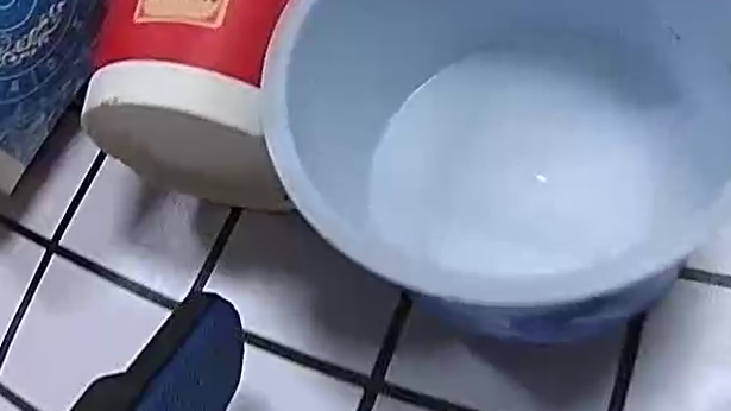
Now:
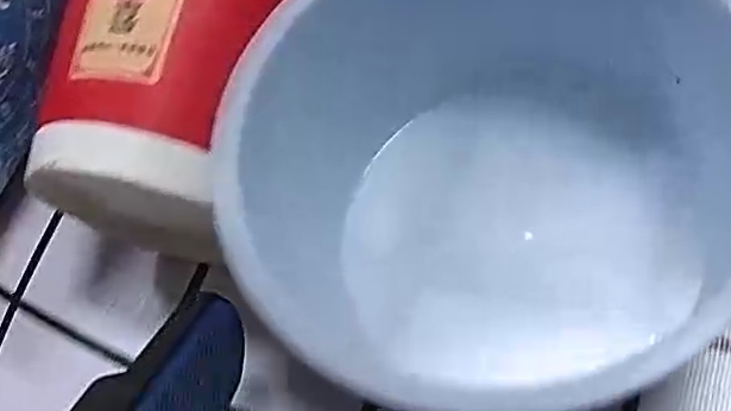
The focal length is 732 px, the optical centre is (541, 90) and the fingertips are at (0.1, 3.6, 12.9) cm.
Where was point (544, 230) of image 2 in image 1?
[554, 172]
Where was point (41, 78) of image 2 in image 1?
[91, 34]
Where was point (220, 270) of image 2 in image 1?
[257, 213]
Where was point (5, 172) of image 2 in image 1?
[47, 125]
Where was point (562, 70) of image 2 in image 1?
[576, 28]
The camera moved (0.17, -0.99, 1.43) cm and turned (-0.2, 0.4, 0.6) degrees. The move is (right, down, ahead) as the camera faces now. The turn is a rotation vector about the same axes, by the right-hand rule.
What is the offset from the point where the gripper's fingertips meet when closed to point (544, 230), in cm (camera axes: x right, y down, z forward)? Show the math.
In image 1: (554, 172)
Lens distortion: small
Corrected for the turn = (554, 172) rotated by (0.2, -0.4, -0.6) degrees = (550, 169)
Shift in y = 169 - 230 = -61 px
Pixels from centre = 169 - 90 = 79 px
Depth = (focal length * move down - pixels from centre * move ahead) / shift = (732 * (-0.99) - 79 * 1.43) / (-61) = (-724.68 - 112.97) / (-61) = -837.65 / (-61) = 13.7 cm
Right of the camera = (x - centre x) * depth / focal length = (544 - 541) * 13.7 / 732 = 0.1 cm
Down from the camera = (y - centre y) * depth / focal length = (230 - 90) * 13.7 / 732 = 2.6 cm
From the fingertips = (right, down, depth) - fingertips = (0.1, 2.6, 13.7) - (0.1, 3.6, 12.9) = (0.0, -1.0, 0.8) cm
Would the fingertips close on that exact spot? maybe
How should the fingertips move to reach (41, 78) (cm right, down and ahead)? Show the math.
In image 1: (91, 34)
Lens distortion: too large to triangulate
Depth: about 13.6 cm
Right of the camera: about -11.2 cm
Down from the camera: about -0.3 cm
From the fingertips = (right, down, depth) - fingertips = (-11.2, -0.3, 13.6) - (0.1, 3.6, 12.9) = (-11.3, -3.9, 0.7) cm
Would the fingertips close on that exact spot? no
